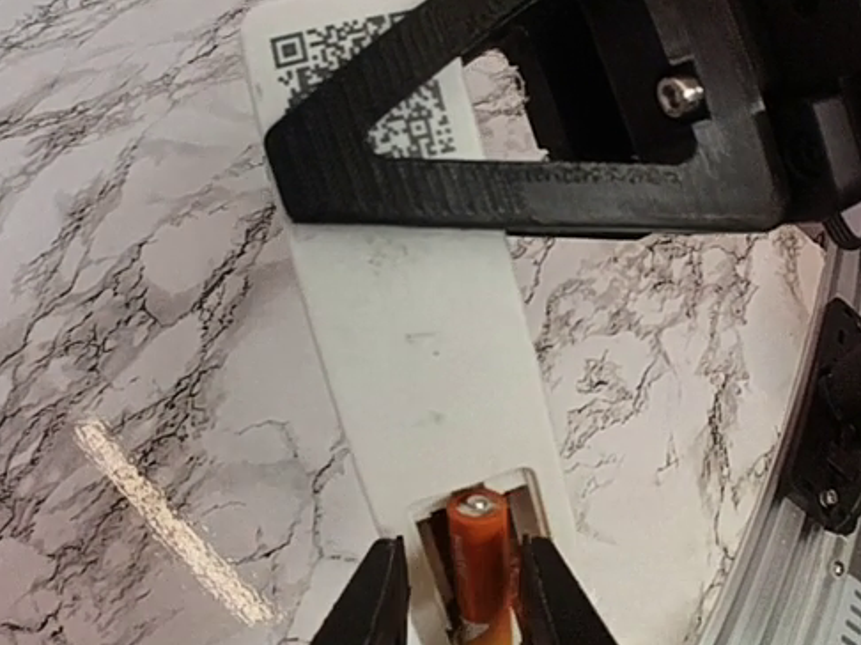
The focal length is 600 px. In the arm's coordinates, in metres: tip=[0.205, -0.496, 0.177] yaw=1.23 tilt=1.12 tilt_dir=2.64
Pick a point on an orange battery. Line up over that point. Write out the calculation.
Orange battery: pixel (479, 569)
Going straight down, the gripper lands at: (463, 564)
Gap right in the picture ≈ 0.003 m
Gap up in the picture ≈ -0.001 m
Picture right, in the arm's axes = (cos(yaw), sin(yaw)) = (cos(1.23), sin(1.23)) = (0.334, 0.942)
Picture up, in the arm's axes = (-sin(yaw), cos(yaw)) = (-0.942, 0.334)
Move = gap right × picture right + gap up × picture up = 0.003 × (0.334, 0.942) + (-0.001) × (-0.942, 0.334) = (0.002, 0.002) m
Goal = tip + move = (0.205, -0.496) + (0.002, 0.002) = (0.207, -0.494) m
Distance to move = √(0.002² + 0.002²) = 0.003 m
Lined up to begin with (within 0.02 m)? 0.003 < 0.02, so yes
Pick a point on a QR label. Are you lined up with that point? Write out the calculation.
QR label: pixel (318, 52)
Going straight down, the gripper lands at: (463, 564)
Gap right in the picture ≈ -0.038 m
Gap up in the picture ≈ 0.064 m
Picture right, in the arm's axes = (cos(yaw), sin(yaw)) = (cos(1.23), sin(1.23)) = (0.334, 0.942)
Picture up, in the arm's axes = (-sin(yaw), cos(yaw)) = (-0.942, 0.334)
Move = gap right × picture right + gap up × picture up = -0.038 × (0.334, 0.942) + 0.064 × (-0.942, 0.334) = (-0.073, -0.014) m
Goal = tip + move = (0.205, -0.496) + (-0.073, -0.014) = (0.132, -0.510) m
Distance to move = √((-0.073)² + (-0.014)²) = 0.074 m
Lined up (within 0.02 m)? 0.074 ≥ 0.02, so no
